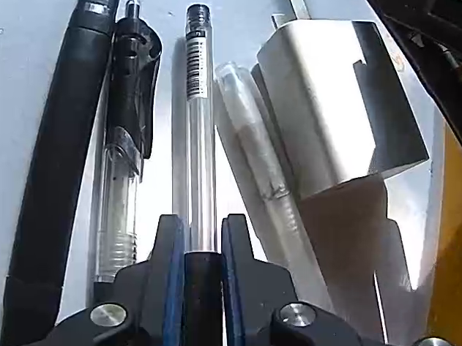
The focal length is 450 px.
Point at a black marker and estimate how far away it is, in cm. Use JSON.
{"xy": [69, 143], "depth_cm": 11.7}
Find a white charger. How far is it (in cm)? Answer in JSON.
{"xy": [332, 99], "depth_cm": 13.6}
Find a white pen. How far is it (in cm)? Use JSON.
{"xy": [252, 143], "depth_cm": 14.2}
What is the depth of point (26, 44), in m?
0.136
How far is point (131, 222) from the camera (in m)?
0.122
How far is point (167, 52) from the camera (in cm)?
15.4
